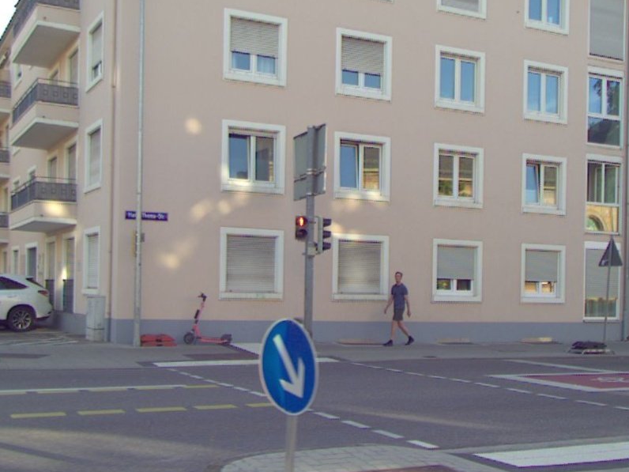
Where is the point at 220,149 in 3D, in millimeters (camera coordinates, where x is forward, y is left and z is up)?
(19598, 2377, 2090)

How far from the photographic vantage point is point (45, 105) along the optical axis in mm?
21756

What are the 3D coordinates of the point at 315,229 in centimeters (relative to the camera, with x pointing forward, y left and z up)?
(1836, -1, 13)

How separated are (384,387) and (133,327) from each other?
8659mm

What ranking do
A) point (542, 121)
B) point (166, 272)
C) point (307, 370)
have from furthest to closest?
1. point (542, 121)
2. point (166, 272)
3. point (307, 370)

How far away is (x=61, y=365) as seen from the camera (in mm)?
14127

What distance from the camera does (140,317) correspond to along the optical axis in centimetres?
1847

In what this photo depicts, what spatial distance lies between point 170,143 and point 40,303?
720cm

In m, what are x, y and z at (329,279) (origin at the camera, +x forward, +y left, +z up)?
(20.91, -0.40, -1.13)

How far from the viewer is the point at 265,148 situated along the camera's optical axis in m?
20.7

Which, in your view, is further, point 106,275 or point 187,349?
point 106,275

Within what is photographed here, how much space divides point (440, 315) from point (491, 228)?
3.05 meters

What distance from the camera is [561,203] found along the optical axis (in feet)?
81.2

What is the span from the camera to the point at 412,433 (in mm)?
7469

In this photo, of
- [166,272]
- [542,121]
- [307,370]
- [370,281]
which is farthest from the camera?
[542,121]

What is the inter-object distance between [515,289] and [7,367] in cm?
1543

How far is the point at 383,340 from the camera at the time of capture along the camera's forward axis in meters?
20.7

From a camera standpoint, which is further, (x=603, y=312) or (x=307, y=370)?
(x=603, y=312)

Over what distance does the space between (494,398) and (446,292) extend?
12.4m

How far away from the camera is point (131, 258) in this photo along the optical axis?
1791 centimetres

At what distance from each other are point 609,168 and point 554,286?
14.4 feet

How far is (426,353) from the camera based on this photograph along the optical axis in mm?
17743

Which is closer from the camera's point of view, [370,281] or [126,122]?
[126,122]
